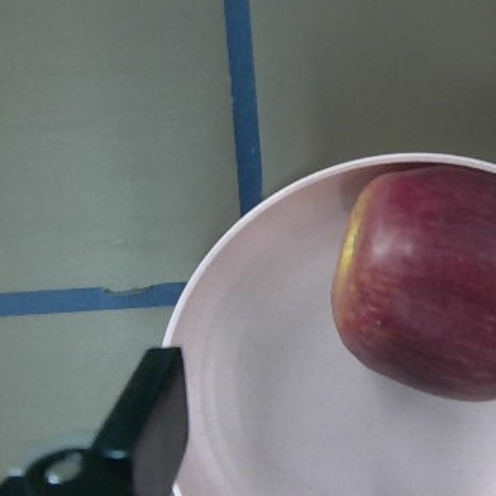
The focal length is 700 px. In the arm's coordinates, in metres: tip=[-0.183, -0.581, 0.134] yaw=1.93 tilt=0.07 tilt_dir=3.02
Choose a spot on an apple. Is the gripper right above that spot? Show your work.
Apple: pixel (447, 284)
Going straight down, the gripper lands at: (380, 299)
Gap right in the image ≈ 0.019 m
Gap up in the image ≈ 0.005 m
Image right, in the arm's axes = (cos(yaw), sin(yaw)) = (cos(1.93), sin(1.93)) = (-0.352, 0.936)
Image up, in the arm's axes = (-sin(yaw), cos(yaw)) = (-0.936, -0.352)
Move = gap right × image right + gap up × image up = 0.019 × (-0.352, 0.936) + 0.005 × (-0.936, -0.352) = (-0.011, 0.016) m
Goal = tip + move = (-0.183, -0.581) + (-0.011, 0.016) = (-0.194, -0.565) m
Distance to move = √((-0.011)² + 0.016²) = 0.019 m
Lined up (within 0.02 m)? 0.019 < 0.02, so yes
